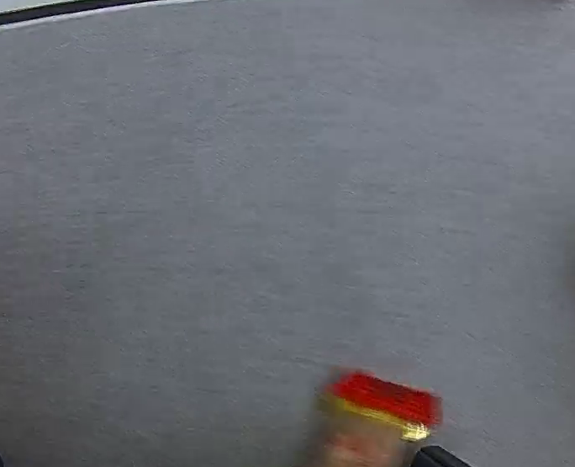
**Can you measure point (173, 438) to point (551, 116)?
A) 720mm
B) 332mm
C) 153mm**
C

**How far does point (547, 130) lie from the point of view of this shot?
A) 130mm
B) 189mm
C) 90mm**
B

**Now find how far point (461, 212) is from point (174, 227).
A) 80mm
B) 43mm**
A

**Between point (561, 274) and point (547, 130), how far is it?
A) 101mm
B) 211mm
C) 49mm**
C

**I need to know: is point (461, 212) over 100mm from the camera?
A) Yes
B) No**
A

